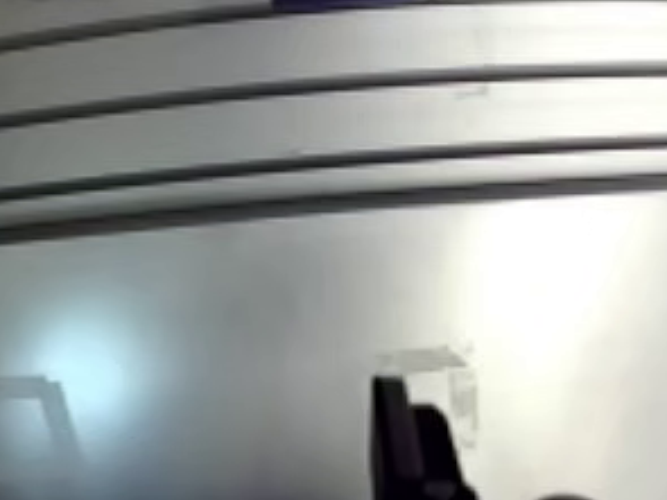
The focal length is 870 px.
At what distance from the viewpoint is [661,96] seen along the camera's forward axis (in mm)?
537

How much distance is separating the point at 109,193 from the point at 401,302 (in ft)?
0.675

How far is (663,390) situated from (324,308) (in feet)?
0.880

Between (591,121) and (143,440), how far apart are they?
38.7 centimetres

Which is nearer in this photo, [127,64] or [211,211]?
[127,64]

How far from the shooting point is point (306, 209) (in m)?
0.552

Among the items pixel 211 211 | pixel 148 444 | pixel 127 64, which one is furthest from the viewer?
pixel 148 444

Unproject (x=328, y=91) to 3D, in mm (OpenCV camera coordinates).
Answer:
(-3, -97, 529)

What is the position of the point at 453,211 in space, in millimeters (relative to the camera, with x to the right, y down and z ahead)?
(77, -25, 554)

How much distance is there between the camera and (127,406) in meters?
0.604

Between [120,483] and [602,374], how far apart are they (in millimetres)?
371

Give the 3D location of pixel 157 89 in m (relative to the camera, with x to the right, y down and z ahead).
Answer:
(-0.108, -0.100, 0.522)

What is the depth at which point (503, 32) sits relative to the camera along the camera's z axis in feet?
1.693

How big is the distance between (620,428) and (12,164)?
48.2cm

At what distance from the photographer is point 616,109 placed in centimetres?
54.0

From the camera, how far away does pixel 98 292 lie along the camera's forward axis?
0.566m

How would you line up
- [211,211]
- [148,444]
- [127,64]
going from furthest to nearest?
[148,444] > [211,211] > [127,64]

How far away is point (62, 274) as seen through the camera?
55.9 cm

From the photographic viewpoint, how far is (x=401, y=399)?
154mm

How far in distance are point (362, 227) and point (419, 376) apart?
121 mm

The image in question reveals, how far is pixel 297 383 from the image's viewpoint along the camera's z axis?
0.603m

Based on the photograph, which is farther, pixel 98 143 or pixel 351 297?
pixel 351 297

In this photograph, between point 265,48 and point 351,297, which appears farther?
point 351,297
